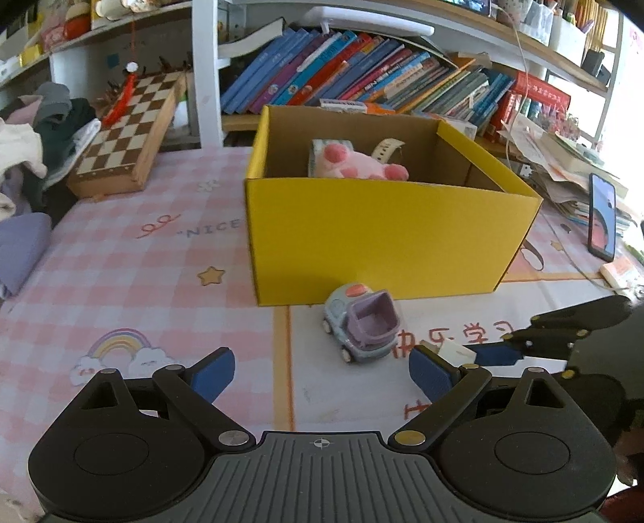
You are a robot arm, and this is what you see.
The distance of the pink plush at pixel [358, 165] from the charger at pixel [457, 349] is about 17.3 centimeters.
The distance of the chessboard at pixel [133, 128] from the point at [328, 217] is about 40.8 centimeters.
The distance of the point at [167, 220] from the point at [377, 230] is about 26.5 centimeters.
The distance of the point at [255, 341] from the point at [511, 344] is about 18.7 centimeters.
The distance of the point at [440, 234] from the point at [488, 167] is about 12.8 centimeters.
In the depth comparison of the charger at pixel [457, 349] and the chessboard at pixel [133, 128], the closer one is the charger.
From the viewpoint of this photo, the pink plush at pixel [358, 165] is 25.2 centimeters away.
